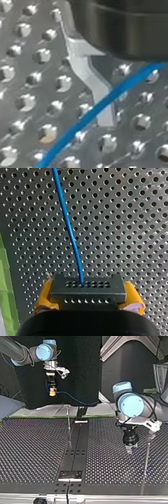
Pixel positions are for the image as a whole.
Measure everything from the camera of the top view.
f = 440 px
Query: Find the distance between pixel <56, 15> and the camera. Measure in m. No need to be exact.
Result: 0.25 m
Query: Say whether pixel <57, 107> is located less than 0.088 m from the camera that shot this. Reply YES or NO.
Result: NO
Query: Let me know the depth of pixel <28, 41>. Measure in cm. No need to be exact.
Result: 24 cm
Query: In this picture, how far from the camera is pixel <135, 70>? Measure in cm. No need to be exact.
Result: 23 cm
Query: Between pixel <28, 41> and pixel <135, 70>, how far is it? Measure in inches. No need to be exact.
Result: 2 in
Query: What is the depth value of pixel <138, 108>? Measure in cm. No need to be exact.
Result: 22 cm
